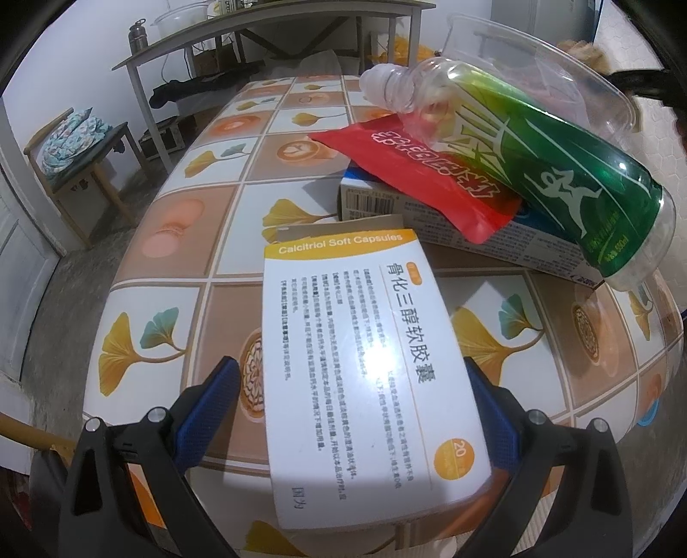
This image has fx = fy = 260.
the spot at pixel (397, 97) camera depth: 14 centimeters.
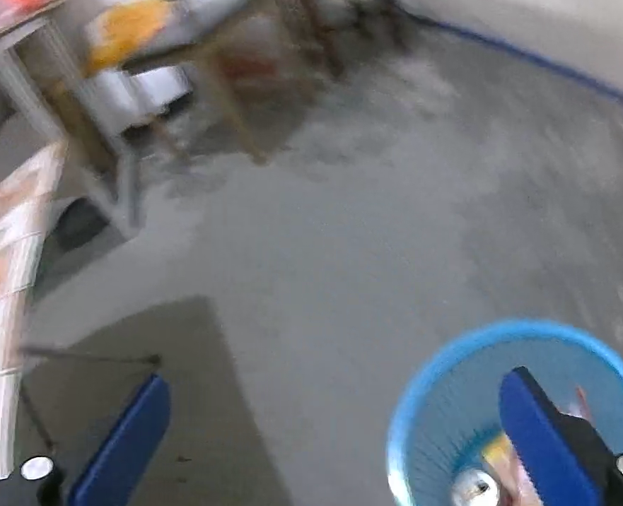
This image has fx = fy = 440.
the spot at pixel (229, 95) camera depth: 106 centimeters.
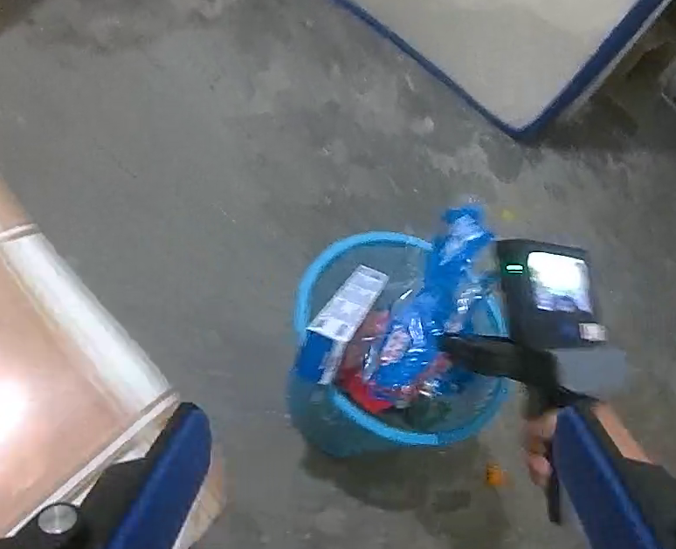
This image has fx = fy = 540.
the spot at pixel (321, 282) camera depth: 58 centimeters.
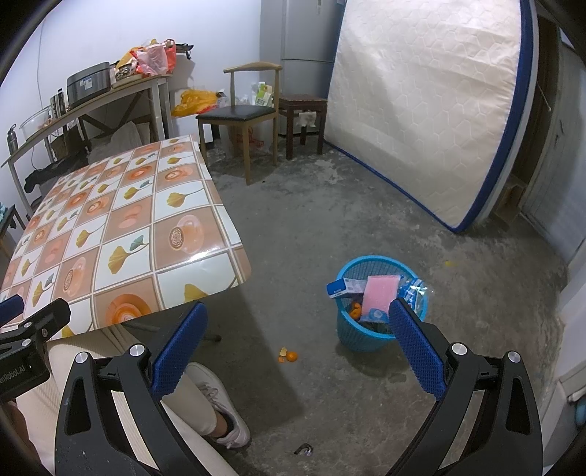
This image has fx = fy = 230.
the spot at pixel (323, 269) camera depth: 79 centimeters.
